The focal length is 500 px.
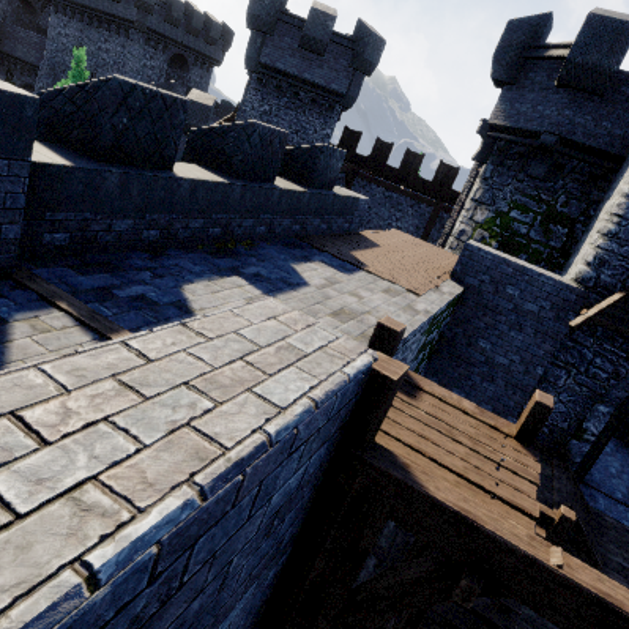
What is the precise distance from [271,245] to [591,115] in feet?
36.9

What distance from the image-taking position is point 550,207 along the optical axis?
1634 cm

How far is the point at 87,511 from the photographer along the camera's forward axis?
4.72 feet

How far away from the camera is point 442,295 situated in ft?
36.2

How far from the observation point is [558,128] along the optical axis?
609 inches

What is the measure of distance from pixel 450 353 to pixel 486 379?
1089 millimetres

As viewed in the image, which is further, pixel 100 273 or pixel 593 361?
pixel 593 361

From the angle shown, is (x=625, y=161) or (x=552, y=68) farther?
(x=552, y=68)

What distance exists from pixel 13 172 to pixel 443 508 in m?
4.47

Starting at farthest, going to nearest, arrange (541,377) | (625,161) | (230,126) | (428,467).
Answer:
(625,161), (541,377), (230,126), (428,467)

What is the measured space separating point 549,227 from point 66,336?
1582 cm

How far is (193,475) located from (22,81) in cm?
5909

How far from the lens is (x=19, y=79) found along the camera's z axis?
48507mm

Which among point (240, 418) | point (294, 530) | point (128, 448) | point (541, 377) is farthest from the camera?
point (541, 377)

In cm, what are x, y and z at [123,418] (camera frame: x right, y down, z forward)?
(-72, 39, 188)

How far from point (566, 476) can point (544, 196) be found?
894 centimetres

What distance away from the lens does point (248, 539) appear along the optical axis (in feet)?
7.98

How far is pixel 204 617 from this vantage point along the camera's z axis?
2.36 metres

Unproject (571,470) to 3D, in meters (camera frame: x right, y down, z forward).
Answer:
(5.96, 3.64, 11.89)

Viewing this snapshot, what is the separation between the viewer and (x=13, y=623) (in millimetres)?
1097

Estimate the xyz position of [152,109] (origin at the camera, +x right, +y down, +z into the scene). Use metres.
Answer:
(-2.04, -2.56, 6.30)

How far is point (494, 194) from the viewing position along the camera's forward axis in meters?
17.9

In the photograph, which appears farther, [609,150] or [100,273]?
[609,150]
